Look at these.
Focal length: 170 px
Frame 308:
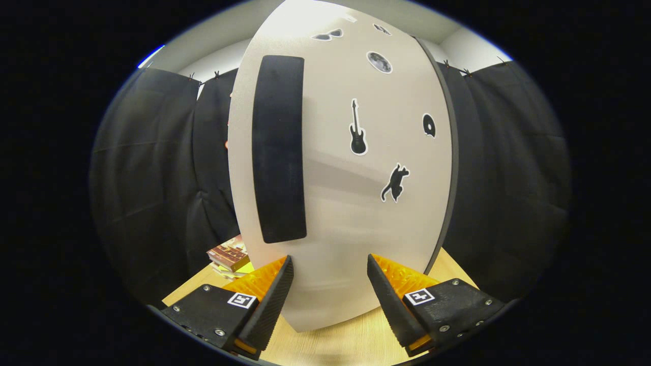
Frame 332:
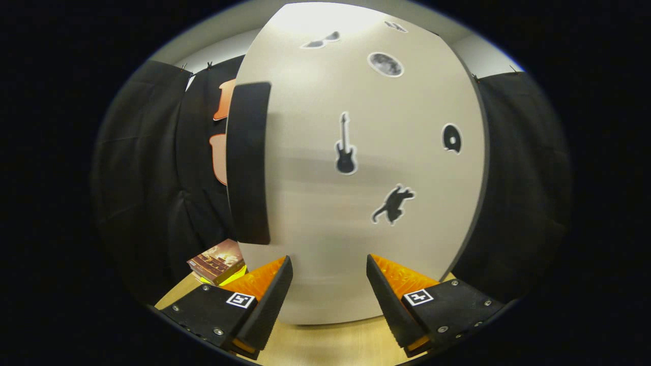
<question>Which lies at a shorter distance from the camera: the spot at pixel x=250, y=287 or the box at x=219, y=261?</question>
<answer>The spot at pixel x=250, y=287.</answer>
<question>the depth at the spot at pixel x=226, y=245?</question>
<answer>Around 0.566 m.</answer>
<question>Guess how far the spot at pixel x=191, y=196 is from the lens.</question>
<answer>Around 0.697 m.</answer>
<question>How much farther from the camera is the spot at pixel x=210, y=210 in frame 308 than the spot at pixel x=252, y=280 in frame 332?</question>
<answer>0.752 m.</answer>
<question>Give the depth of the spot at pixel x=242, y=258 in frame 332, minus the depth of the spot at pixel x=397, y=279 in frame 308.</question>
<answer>0.417 m.</answer>
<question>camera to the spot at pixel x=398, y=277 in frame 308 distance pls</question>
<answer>Around 0.096 m.</answer>
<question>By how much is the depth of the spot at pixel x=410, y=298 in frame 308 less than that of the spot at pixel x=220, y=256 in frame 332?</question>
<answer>0.421 m.</answer>
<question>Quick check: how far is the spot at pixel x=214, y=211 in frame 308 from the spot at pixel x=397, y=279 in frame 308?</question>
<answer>Around 1.091 m.</answer>
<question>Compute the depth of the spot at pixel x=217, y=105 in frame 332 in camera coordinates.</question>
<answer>Around 0.655 m.</answer>
